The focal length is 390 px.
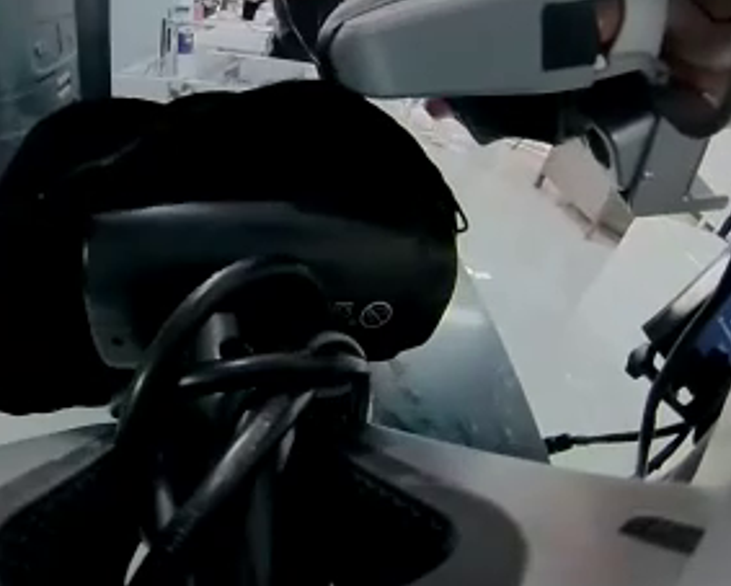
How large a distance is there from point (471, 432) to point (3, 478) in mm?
168

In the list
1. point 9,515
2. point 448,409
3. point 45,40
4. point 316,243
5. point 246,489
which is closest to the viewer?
point 9,515

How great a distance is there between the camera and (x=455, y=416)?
0.591 feet

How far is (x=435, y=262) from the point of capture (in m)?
0.136

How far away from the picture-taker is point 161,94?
2.126 feet

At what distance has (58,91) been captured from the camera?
2.317 feet

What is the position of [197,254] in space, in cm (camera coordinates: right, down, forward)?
(-4.8, -1.1, 10.6)

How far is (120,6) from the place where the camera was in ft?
2.772

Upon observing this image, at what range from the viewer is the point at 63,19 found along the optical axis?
652 mm

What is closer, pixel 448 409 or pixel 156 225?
pixel 156 225

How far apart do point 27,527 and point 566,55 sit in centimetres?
16.8

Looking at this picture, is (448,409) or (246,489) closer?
(246,489)

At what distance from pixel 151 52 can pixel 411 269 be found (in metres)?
1.317

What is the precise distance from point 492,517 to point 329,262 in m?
0.080

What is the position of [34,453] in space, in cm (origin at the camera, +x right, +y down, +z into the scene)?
(-7.2, 4.2, 6.7)

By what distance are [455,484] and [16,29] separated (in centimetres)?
103.3

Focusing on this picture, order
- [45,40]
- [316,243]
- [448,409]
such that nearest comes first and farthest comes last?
[316,243]
[448,409]
[45,40]

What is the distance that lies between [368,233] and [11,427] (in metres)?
0.154

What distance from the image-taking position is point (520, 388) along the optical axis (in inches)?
8.11

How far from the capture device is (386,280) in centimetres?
13.1

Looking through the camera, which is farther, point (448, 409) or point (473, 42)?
point (448, 409)

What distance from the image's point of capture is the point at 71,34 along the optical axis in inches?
28.21

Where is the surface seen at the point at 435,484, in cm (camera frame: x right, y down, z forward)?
(1.6, 4.0, 8.3)
